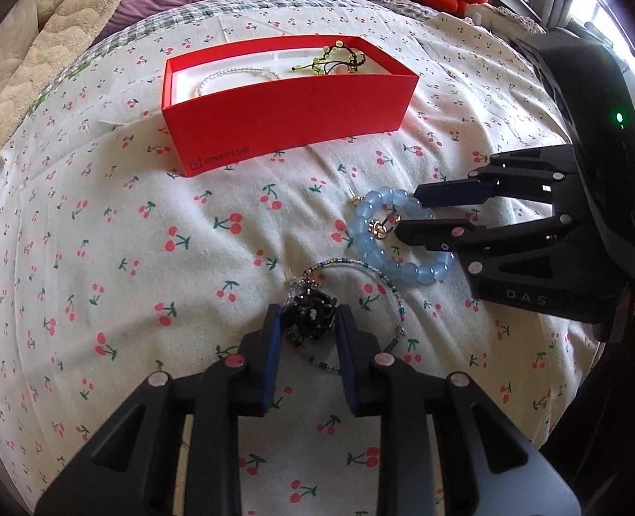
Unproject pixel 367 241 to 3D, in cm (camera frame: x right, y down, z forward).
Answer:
(2.9, -1.0, 14.5)

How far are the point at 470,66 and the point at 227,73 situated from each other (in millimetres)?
400

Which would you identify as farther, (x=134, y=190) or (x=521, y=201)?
(x=521, y=201)

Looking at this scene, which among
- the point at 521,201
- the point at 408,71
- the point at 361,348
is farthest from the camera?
the point at 521,201

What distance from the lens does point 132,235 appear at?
12.1 centimetres

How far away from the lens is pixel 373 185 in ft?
0.533

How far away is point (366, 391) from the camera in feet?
0.228

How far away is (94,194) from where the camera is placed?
0.128m

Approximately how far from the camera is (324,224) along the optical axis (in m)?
0.146

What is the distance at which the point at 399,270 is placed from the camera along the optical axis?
14.1 cm

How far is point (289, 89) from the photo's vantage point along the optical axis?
0.124m

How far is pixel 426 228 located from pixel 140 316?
0.165m

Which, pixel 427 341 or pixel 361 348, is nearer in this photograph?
pixel 361 348

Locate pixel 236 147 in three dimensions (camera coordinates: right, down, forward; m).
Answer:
(-0.052, -0.071, 0.148)

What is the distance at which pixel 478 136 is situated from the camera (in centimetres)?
18.1

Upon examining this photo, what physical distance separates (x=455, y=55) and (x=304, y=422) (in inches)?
20.07

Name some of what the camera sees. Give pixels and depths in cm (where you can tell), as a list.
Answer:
- thin beaded bracelet (384,294)
- cherry-print bed sheet (111,236): 12.0 cm
- red box (288,113): 14.0 cm

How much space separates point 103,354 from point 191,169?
0.421 feet
